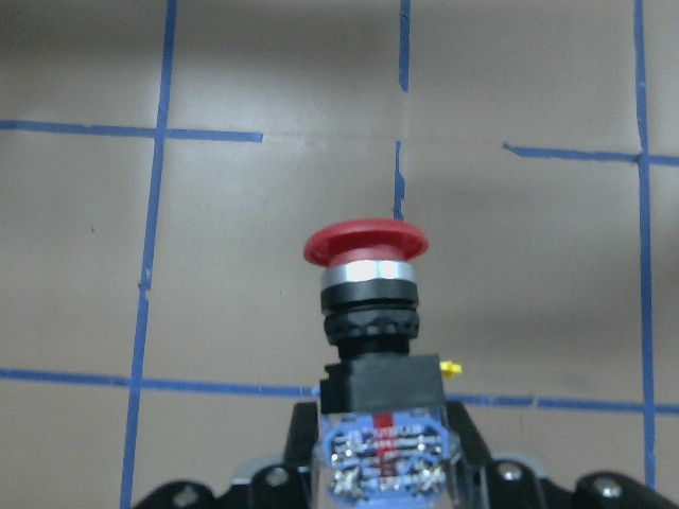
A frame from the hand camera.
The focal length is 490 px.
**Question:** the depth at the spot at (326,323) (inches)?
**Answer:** 5.9

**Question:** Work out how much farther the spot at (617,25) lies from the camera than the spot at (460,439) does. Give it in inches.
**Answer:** 14.5

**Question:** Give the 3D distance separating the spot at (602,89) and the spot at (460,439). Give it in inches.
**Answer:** 18.8

